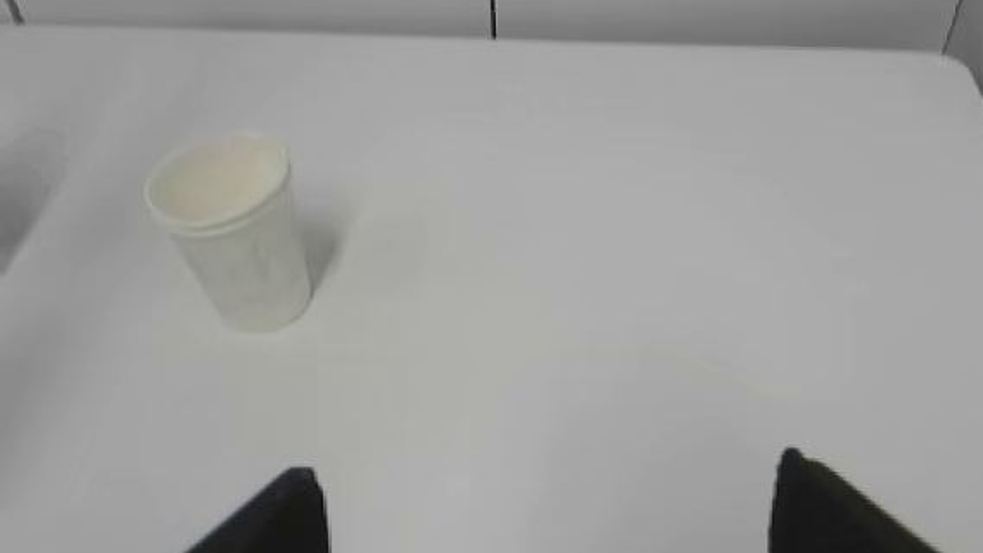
**I need the width of the cup. A rough figure will do.**
Around 0.06 m across.

**Report the longest visible dimension of the cup. A rough figure will do.**
Approximately 0.11 m.

